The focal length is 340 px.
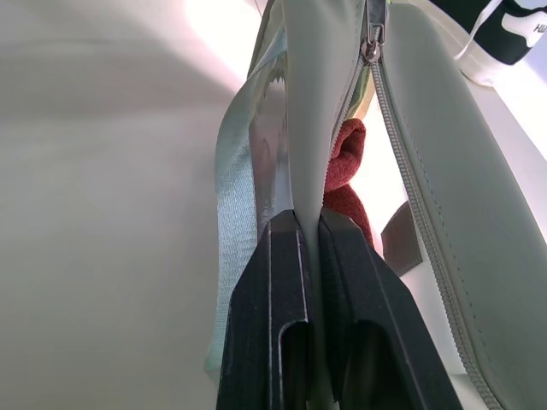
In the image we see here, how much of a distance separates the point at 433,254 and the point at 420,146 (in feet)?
0.12

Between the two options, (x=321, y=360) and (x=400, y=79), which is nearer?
(x=321, y=360)

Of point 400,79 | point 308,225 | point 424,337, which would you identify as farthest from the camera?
point 400,79

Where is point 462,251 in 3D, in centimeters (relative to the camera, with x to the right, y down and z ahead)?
(5.3, 1.3, 9.2)

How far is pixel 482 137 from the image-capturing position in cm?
10.9

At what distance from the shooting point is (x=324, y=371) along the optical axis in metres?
0.07

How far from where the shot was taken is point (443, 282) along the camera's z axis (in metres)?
0.09

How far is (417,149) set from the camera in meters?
0.11

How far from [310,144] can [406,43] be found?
6.7 centimetres

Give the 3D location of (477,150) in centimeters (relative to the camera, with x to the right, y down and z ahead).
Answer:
(6.6, -1.7, 10.7)

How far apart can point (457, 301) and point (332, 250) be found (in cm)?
4.3

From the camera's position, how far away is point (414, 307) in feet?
0.20

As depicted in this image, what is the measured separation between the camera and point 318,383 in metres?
0.07

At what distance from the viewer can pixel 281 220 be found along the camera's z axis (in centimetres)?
7.6

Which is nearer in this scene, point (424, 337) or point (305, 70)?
point (424, 337)

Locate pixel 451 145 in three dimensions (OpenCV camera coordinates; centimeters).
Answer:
(5.9, -1.9, 10.8)

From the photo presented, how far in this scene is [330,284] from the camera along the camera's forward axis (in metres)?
0.07

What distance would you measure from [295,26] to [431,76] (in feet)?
0.17

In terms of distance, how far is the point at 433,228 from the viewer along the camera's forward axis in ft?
0.32

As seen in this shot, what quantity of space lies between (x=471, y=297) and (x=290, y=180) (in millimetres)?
56

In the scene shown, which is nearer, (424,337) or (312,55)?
(424,337)

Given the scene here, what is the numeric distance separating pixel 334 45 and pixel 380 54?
0.073 feet

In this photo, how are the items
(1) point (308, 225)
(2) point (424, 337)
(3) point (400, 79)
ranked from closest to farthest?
1. (2) point (424, 337)
2. (1) point (308, 225)
3. (3) point (400, 79)
